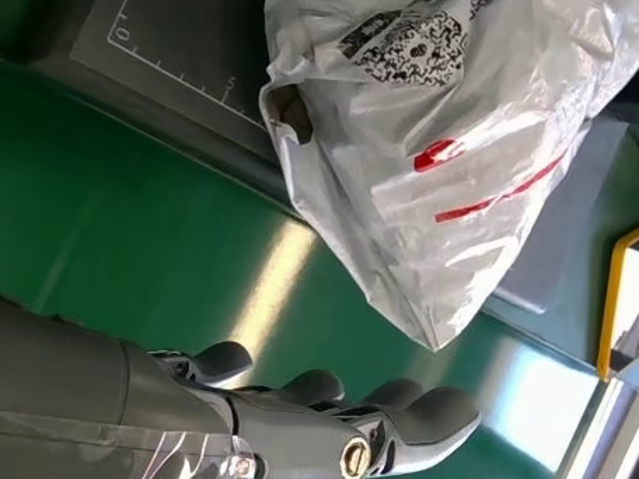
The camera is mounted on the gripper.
- Point to the package, then give the depth in centimetres. Write "n/a" for anything that's not in the picture.
- column 456, row 98, 22.5 cm
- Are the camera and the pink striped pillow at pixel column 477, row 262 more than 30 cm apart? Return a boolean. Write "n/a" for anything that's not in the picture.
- n/a
- What is the true 3D distance from the spot at column 503, row 98 to the spot at column 369, row 38 (centimetres)?
- about 5.3 cm
